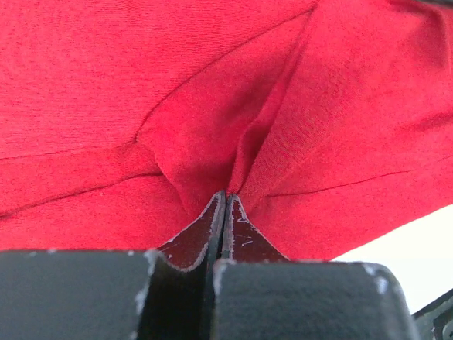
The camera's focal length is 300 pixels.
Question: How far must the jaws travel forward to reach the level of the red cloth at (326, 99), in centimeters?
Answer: 6 cm

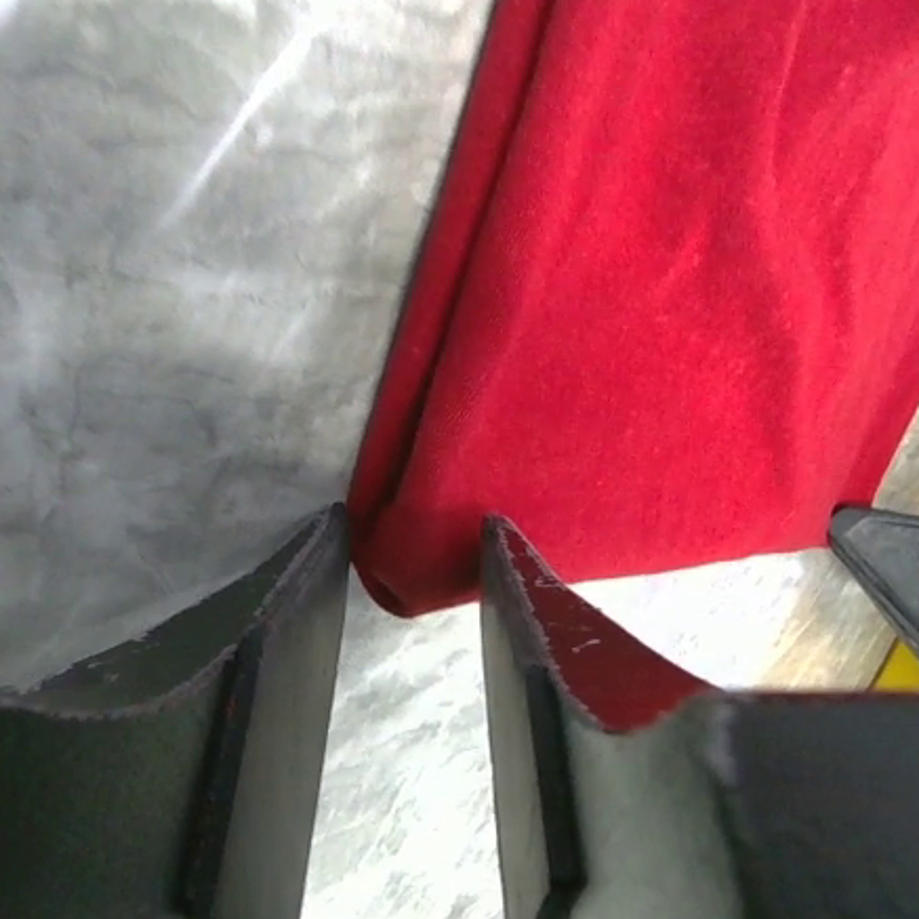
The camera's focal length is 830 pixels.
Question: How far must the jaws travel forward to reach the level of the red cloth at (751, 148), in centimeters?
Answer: 7 cm

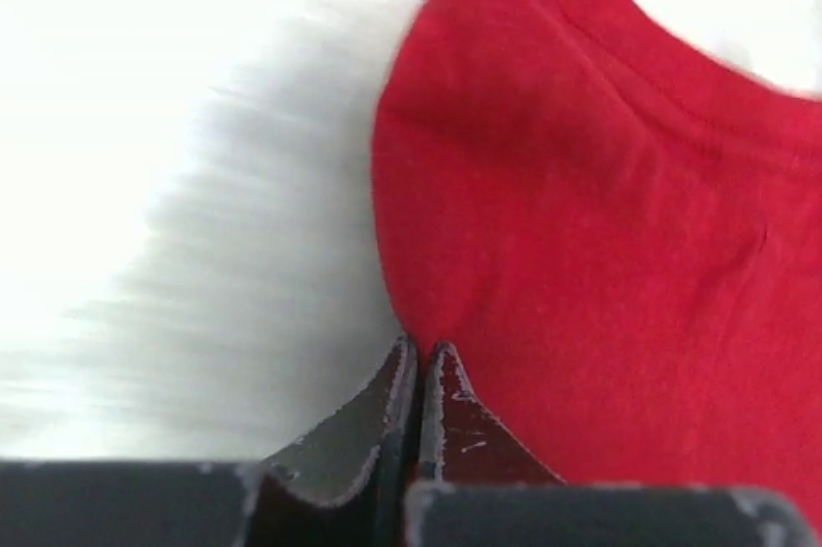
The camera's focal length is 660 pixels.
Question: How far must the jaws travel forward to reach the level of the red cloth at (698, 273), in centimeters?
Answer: 3 cm

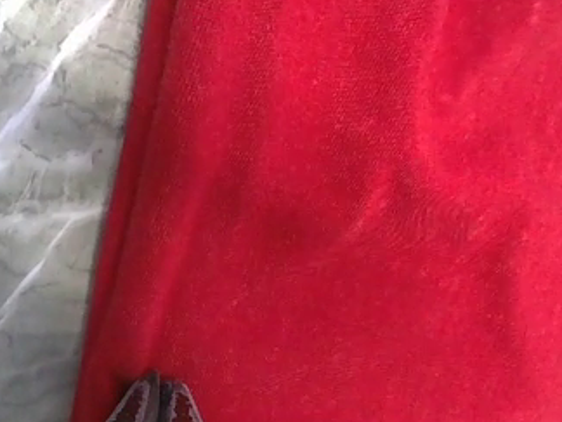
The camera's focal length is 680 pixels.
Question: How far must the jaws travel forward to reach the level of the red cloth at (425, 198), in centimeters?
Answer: 5 cm

